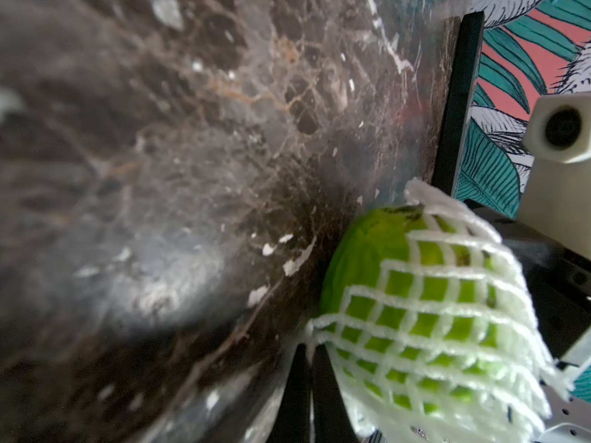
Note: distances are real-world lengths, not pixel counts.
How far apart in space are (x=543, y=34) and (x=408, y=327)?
666 millimetres

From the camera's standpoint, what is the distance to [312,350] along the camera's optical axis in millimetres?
92

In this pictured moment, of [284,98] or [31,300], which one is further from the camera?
[284,98]

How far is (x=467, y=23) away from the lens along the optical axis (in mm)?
348

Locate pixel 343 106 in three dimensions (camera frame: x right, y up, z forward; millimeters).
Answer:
(21, 45, 102)

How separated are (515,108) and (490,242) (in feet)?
1.98

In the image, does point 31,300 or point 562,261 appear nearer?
point 31,300

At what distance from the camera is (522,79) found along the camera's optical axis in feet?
1.52

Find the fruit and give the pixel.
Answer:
(362,244)

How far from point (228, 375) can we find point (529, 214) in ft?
0.65

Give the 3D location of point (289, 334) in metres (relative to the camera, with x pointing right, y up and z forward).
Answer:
(-0.002, -0.040, 0.097)

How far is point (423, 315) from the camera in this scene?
0.08 m

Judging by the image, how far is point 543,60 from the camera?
43.9 cm

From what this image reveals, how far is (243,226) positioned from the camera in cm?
6.8

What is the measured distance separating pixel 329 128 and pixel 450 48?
0.34 metres

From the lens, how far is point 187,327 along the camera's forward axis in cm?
5.9

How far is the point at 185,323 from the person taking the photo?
0.193 feet

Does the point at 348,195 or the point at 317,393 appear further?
the point at 348,195

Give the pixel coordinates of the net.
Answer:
(441, 306)
